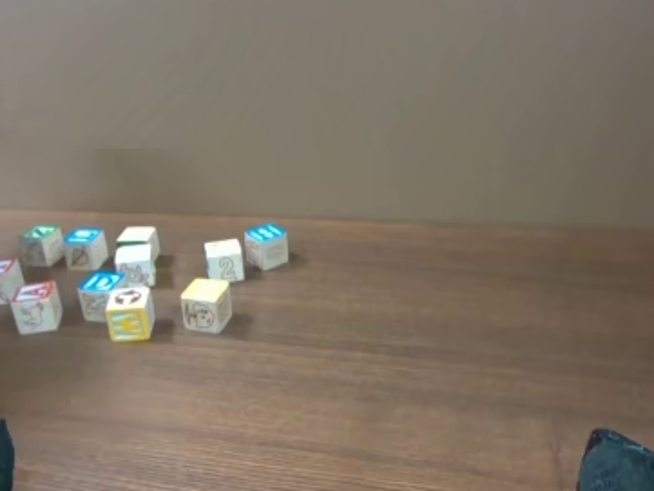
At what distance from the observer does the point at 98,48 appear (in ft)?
1.966

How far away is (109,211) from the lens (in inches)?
27.12

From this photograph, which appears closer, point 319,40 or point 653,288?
point 653,288

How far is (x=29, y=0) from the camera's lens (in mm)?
586

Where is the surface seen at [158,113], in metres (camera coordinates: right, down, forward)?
(-0.182, -0.142, 0.623)

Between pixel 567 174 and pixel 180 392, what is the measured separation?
0.424 meters

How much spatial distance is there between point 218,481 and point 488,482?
0.146m

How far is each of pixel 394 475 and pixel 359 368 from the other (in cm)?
9.5

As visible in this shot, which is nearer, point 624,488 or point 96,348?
point 624,488

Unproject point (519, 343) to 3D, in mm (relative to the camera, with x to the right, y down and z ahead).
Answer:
(138, 71, 432)

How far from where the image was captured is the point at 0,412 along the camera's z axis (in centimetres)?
37.4

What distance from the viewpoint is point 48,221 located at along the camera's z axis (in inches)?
26.25

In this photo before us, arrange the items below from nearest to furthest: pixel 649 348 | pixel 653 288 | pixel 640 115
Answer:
pixel 649 348 → pixel 653 288 → pixel 640 115

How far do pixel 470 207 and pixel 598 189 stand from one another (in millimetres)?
123

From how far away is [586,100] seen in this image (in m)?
0.555

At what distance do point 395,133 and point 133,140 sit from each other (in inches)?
11.35

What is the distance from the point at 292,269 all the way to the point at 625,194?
13.22 inches

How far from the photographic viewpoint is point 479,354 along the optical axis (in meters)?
0.421

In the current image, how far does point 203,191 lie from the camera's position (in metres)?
0.659

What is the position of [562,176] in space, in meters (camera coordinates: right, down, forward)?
(0.232, -0.068, 0.591)

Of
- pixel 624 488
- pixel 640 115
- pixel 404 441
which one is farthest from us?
pixel 640 115

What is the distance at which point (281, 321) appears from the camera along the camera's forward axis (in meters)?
0.463

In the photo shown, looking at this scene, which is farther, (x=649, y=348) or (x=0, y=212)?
(x=0, y=212)
